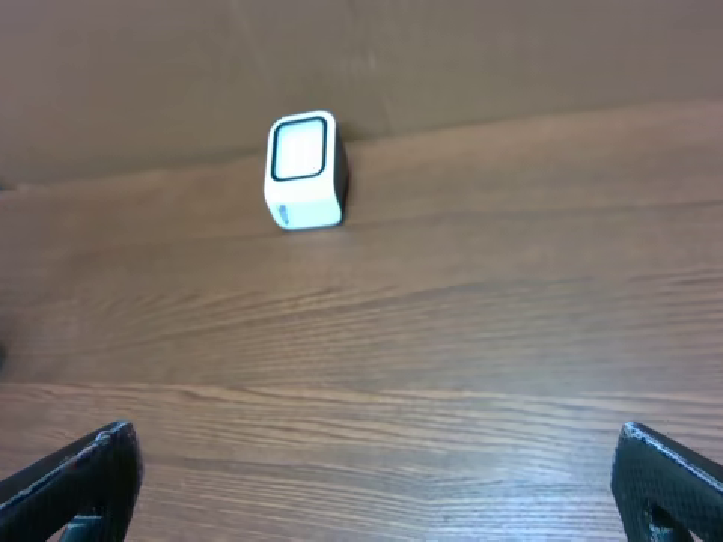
From where the picture was taken, the spot at (681, 143) is about 53.0 centimetres away.
The vector from the spot at (246, 27) to the spot at (646, 176) has a length of 49.9 centimetres.
The camera sees the spot at (646, 176) at a depth of 51.6 centimetres.
Seen from the camera, the spot at (621, 182) lies at a depth of 52.2 centimetres.
